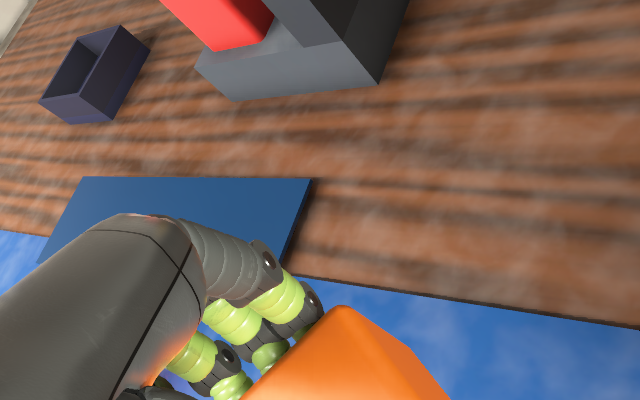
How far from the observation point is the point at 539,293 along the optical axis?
414mm

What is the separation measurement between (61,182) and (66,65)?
21.9 centimetres

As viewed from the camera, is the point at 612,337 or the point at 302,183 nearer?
the point at 612,337

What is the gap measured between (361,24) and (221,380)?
18.31 inches

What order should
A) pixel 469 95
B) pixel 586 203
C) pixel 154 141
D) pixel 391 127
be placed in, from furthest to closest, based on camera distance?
1. pixel 154 141
2. pixel 391 127
3. pixel 469 95
4. pixel 586 203

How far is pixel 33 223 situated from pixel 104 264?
3.003 feet

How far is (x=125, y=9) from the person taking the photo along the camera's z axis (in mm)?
1165

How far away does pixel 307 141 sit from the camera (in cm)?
64.2

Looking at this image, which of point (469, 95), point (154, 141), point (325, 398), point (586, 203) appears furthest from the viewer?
point (154, 141)

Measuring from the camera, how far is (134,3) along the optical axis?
45.39 inches

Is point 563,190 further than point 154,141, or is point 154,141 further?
point 154,141

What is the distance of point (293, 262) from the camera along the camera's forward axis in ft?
1.855

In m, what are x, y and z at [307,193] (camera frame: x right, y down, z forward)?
(-0.012, -0.006, 0.587)

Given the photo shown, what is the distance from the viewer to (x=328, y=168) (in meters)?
0.602

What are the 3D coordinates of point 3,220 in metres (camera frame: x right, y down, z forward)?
(-0.531, 0.034, 1.004)

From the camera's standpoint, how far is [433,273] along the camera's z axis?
47.1cm

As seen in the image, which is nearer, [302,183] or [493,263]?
[493,263]

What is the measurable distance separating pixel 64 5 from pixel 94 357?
59.97 inches

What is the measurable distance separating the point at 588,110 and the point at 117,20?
962mm

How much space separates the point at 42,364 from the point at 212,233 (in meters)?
0.077

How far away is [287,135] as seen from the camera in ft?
2.191

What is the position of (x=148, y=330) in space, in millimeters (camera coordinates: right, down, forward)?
(-31, 23, 106)

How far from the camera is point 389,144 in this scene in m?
0.569
